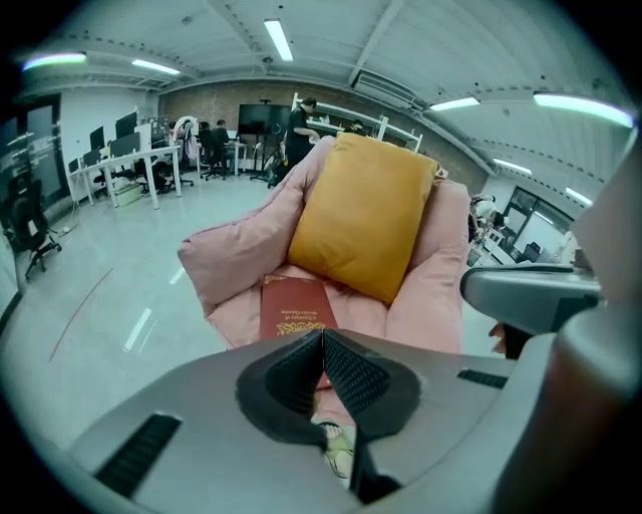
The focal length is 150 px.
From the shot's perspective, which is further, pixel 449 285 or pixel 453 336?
pixel 449 285

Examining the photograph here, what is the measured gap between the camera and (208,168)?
109.52 inches

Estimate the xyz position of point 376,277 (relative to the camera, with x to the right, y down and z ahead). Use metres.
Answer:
(0.151, 0.058, 0.406)

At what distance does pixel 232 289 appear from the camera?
1.043 ft

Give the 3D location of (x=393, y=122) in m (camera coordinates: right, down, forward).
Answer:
(1.807, -3.414, 2.881)

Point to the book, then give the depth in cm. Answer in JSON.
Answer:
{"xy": [295, 307], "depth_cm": 33.4}

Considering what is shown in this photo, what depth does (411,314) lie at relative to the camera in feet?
1.025

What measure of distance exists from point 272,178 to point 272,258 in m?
2.835

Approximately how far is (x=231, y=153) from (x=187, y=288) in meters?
3.426

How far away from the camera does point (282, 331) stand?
279 millimetres

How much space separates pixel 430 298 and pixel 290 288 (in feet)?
1.122

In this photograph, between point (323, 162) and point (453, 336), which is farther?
point (323, 162)

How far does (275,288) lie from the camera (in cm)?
35.9

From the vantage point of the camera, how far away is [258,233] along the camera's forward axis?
35.8 cm

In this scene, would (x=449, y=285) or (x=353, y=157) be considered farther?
(x=353, y=157)

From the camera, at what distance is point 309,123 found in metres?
2.701

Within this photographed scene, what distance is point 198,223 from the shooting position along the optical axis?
131.3 centimetres

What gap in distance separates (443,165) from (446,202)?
494.2 cm
